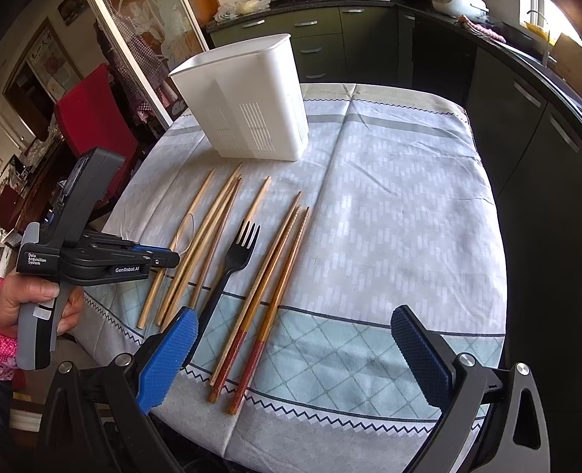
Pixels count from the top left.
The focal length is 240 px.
What is the true 3D distance from the surface at 462,346 to the black fork at 235,260?
Estimated: 24.1 cm.
Depth of the surface at 200,411 from the viewer?
That's 17.4 cm.
What's the distance from my viewpoint to the black fork at 235,260?
It's about 24.1 cm away.
If I'm looking through this camera, how far away is the surface at 286,218?
Roughly 25.6 cm.
I'm trying to tell which is farther from the camera, the surface at 178,168 or the surface at 462,346.
The surface at 178,168 is the farther one.
